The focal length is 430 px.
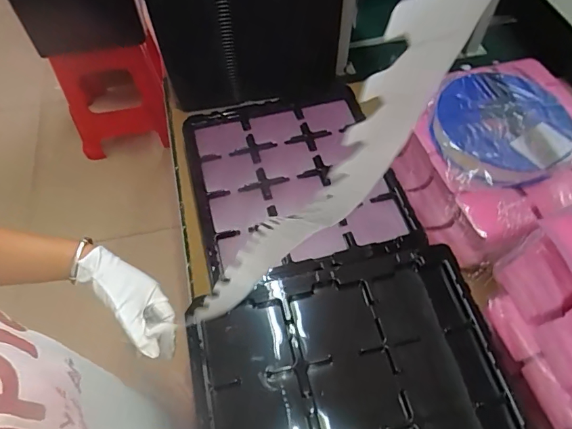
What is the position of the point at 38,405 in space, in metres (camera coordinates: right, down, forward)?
(-0.148, 0.114, 0.258)

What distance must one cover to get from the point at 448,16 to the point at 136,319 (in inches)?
19.14

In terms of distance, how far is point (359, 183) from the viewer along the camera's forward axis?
17.0 centimetres

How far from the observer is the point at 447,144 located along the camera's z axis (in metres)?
0.64

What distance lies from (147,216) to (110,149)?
29.8 cm

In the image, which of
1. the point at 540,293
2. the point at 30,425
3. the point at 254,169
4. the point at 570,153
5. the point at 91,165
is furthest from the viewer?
the point at 91,165

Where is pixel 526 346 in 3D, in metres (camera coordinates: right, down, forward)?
(0.290, 0.159, 0.522)

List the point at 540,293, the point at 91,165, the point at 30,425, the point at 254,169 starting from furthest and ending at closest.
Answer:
1. the point at 91,165
2. the point at 254,169
3. the point at 540,293
4. the point at 30,425

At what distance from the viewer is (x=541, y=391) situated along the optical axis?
0.50 m

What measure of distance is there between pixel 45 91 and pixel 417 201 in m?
1.68

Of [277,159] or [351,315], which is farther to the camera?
[277,159]

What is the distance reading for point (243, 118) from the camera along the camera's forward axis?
2.698 ft

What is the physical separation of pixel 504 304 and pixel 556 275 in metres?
0.09

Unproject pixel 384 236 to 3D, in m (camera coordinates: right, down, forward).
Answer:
(0.156, 0.035, 0.684)

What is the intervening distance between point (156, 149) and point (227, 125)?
0.98 metres

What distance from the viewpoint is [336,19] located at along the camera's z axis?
2.732 ft

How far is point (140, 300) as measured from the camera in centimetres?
50.5

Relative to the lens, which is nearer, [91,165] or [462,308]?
[462,308]

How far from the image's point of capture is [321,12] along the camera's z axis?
83.5cm

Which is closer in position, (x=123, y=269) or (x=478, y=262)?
(x=123, y=269)

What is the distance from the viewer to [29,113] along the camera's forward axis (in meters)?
1.76

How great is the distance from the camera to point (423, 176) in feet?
2.50

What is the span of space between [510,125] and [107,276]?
1.999 ft
